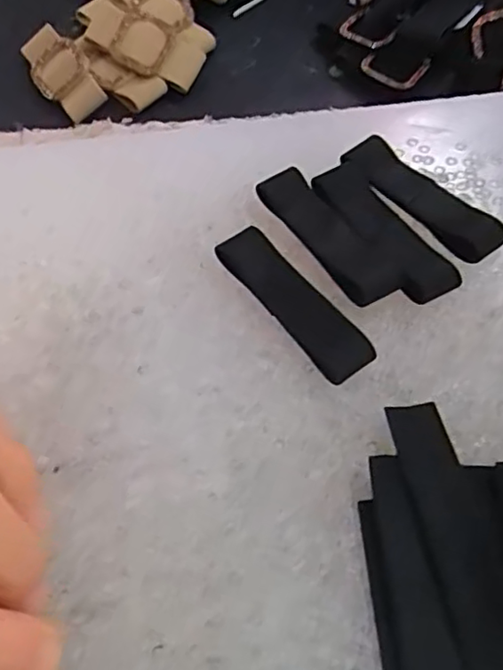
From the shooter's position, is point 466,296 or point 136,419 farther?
point 466,296

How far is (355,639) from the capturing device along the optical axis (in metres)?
0.149

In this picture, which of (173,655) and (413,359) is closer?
(173,655)

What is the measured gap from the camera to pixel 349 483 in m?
0.168

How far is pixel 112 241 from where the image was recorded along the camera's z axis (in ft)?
0.679

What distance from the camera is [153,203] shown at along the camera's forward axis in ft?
0.712

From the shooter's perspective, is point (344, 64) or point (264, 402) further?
point (344, 64)

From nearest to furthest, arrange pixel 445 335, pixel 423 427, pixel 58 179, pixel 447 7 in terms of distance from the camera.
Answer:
pixel 423 427, pixel 445 335, pixel 58 179, pixel 447 7

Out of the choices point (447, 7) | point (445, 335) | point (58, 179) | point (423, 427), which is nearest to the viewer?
point (423, 427)

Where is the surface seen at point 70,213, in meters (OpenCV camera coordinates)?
(-0.064, -0.043, 0.213)

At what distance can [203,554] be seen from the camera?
0.157 m

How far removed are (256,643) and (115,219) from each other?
0.142 m

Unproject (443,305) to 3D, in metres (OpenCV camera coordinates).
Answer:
(0.060, -0.009, 0.197)

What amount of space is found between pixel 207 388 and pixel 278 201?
0.072 metres

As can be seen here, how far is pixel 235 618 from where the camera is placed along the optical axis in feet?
0.494

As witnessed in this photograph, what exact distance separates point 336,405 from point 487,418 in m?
0.043

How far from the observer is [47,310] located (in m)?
0.193

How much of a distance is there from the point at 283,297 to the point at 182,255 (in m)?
0.038

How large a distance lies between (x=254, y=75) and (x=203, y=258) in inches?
6.46

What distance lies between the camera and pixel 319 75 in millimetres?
318

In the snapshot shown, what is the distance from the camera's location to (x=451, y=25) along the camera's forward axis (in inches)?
11.53

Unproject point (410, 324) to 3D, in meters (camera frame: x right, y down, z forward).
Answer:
(0.049, -0.003, 0.194)

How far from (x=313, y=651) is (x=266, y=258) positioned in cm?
11.3
